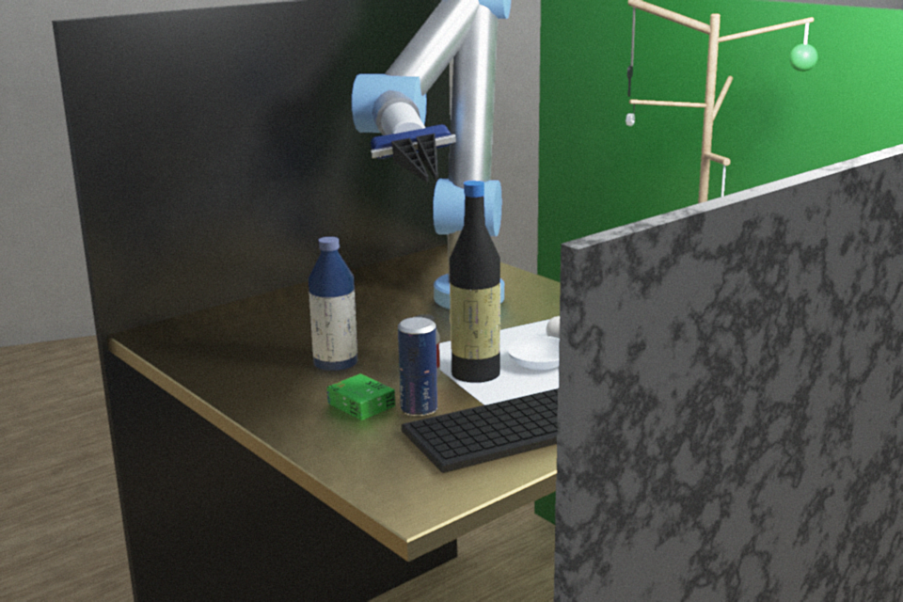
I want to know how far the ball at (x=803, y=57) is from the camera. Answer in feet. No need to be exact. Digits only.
6
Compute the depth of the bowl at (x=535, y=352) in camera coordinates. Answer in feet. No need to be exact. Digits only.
6
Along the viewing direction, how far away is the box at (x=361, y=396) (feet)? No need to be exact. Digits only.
5
